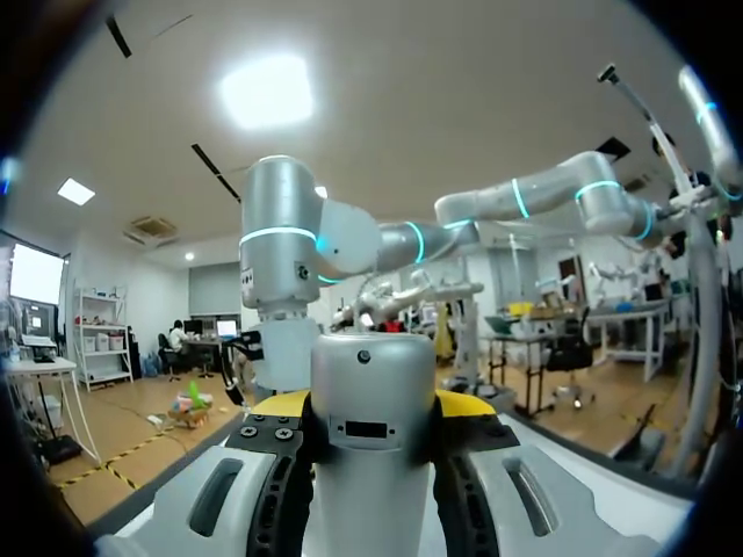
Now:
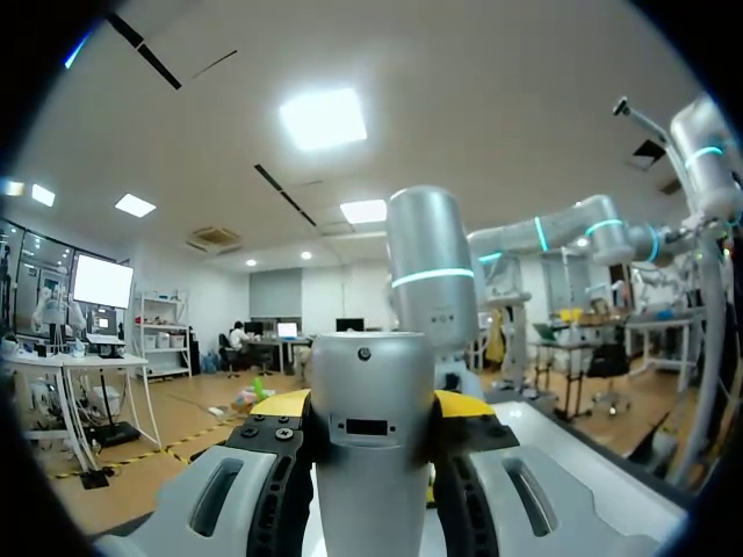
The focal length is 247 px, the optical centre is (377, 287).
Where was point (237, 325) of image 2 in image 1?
[177, 324]
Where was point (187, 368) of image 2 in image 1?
[128, 372]
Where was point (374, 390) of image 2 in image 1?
moved
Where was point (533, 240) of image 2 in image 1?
[511, 206]
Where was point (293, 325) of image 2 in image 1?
[232, 323]
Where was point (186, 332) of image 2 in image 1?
[125, 332]
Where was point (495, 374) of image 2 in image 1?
[445, 371]
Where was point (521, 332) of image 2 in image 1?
[473, 326]
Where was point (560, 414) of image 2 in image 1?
[521, 410]
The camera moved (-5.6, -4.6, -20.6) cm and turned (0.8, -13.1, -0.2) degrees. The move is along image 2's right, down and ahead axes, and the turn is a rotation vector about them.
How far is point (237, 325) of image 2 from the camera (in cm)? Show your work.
In image 1: (177, 324)
Lens distortion: too large to triangulate
Estimated depth ~ 501.5 cm
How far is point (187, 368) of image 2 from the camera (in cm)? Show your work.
In image 1: (128, 372)
Lens distortion: too large to triangulate
Estimated depth ~ 347.7 cm
